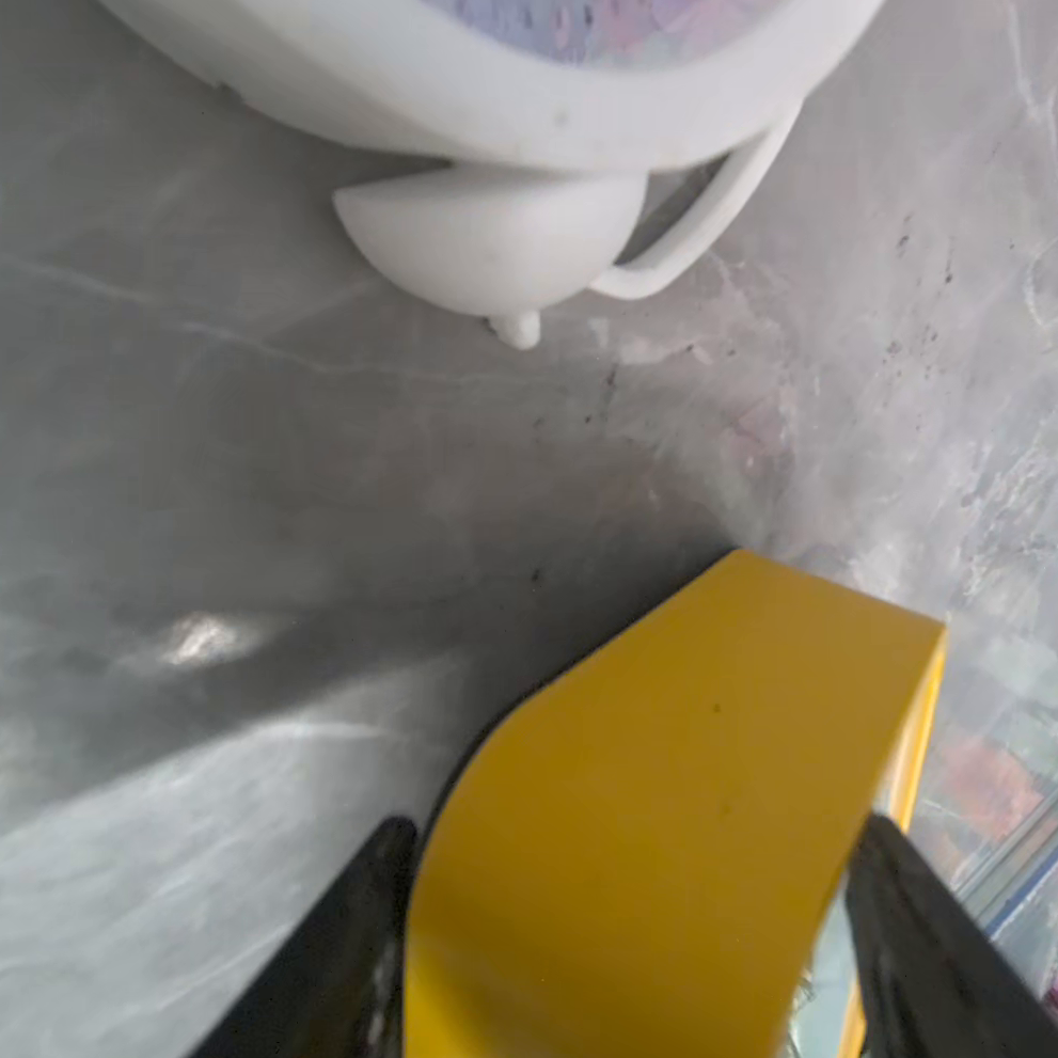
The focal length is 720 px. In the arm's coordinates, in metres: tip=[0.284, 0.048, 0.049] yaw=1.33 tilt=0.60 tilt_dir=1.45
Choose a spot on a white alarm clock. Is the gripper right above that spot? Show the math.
White alarm clock: pixel (572, 8)
Where the gripper would land: (493, 684)
Gap right in the image ≈ -0.001 m
Gap up in the image ≈ 0.092 m
Image right, in the arm's axes = (cos(yaw), sin(yaw)) = (cos(1.33), sin(1.33)) = (0.238, 0.971)
Image up, in the arm's axes = (-sin(yaw), cos(yaw)) = (-0.971, 0.238)
Move = gap right × image right + gap up × image up = -0.001 × (0.238, 0.971) + 0.092 × (-0.971, 0.238) = (-0.090, 0.021) m
Target = tip + move = (0.284, 0.048) + (-0.090, 0.021) = (0.194, 0.069) m
Distance to move = √((-0.090)² + 0.021²) = 0.092 m
Lined up (within 0.02 m)? 0.092 ≥ 0.02, so no
